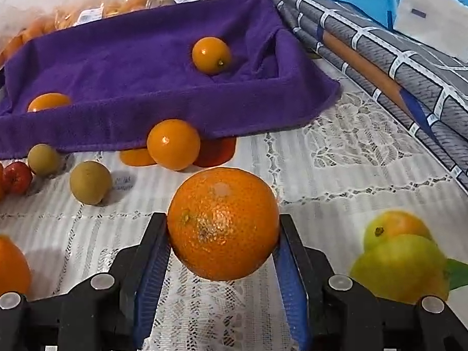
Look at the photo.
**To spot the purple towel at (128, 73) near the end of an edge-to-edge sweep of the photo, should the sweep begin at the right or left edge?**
Right.

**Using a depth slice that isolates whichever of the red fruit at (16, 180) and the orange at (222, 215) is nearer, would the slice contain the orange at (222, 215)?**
Yes.

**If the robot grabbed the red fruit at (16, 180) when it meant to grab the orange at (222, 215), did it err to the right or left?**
Left.

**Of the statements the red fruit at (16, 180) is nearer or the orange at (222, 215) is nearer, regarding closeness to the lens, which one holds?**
The orange is nearer.

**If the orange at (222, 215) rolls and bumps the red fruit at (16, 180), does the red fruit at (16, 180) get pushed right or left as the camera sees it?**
Left.

